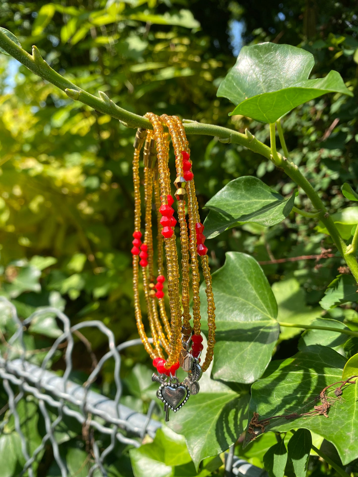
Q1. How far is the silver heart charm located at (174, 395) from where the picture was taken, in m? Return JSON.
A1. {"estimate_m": 0.209}

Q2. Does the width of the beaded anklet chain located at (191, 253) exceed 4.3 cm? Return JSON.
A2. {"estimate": false}

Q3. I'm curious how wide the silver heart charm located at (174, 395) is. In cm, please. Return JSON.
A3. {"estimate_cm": 1.3}

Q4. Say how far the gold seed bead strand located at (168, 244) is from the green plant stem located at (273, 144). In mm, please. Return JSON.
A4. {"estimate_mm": 61}

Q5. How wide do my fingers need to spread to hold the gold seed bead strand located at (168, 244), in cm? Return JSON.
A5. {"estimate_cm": 0.3}

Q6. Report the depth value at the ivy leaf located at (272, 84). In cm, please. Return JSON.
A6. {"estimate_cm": 21.9}

